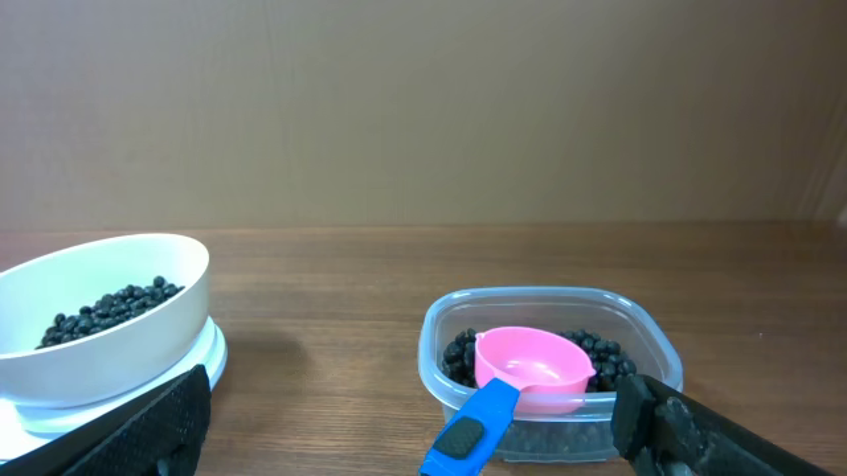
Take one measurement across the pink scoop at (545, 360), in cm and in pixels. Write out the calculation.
Physical size ≈ 7.6 cm
Edges: (475, 360), (589, 360)
Apparent size = 589 − 475 = 114 px
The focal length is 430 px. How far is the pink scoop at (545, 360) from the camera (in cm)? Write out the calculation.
Distance = focal length × physical size ÷ apparent size = 430 × 7.6 ÷ 114 = 28.7 cm
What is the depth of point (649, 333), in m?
0.292
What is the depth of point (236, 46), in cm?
54.7
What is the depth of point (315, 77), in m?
0.557
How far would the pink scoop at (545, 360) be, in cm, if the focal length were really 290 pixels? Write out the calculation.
Distance = focal length × physical size ÷ apparent size = 290 × 7.6 ÷ 114 = 19.3 cm
